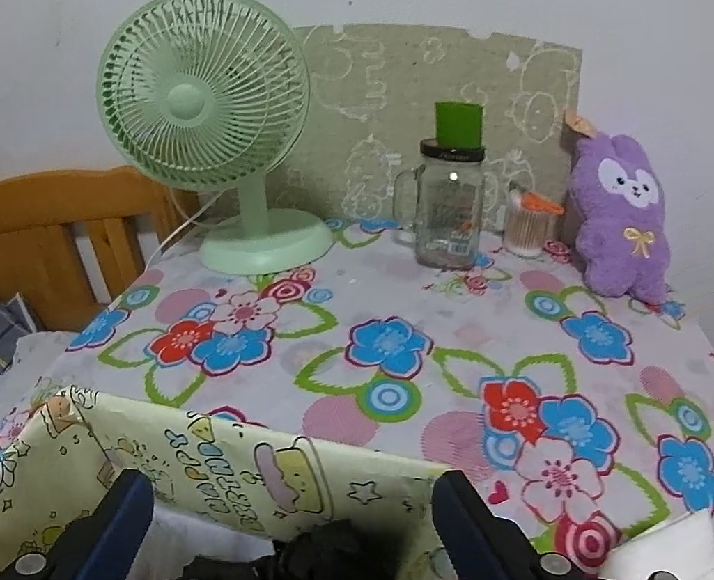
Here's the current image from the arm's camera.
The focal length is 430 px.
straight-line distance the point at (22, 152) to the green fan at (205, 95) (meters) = 0.59
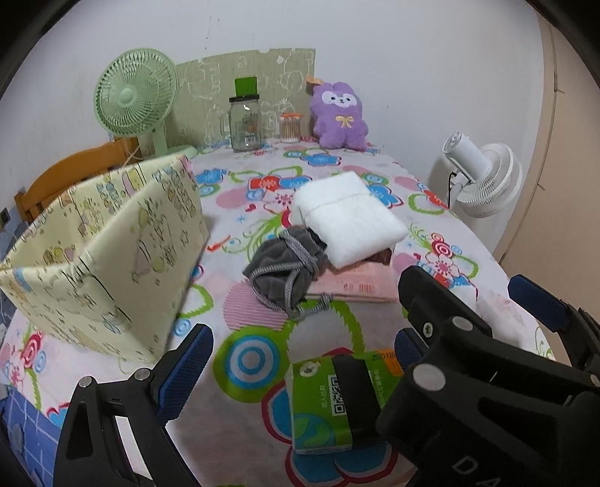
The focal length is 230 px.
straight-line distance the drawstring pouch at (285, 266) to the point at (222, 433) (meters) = 0.12
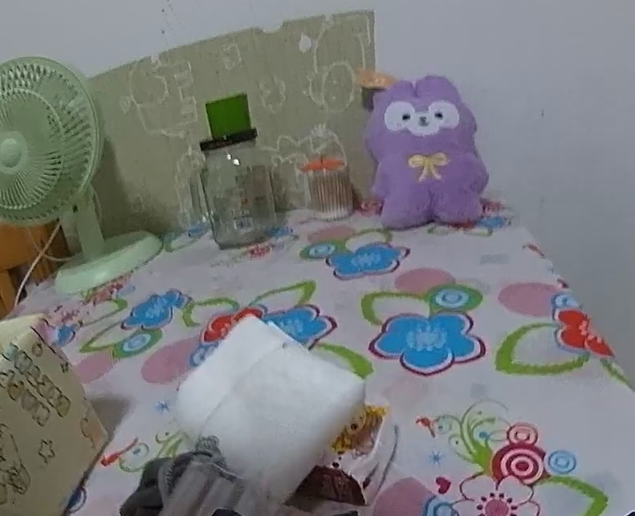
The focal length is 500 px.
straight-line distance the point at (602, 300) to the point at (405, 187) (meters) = 0.42
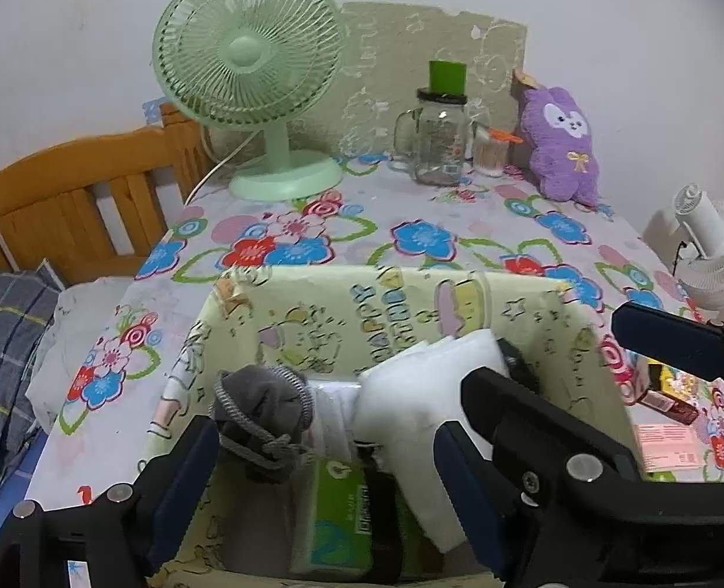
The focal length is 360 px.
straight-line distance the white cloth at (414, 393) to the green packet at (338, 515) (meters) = 0.06
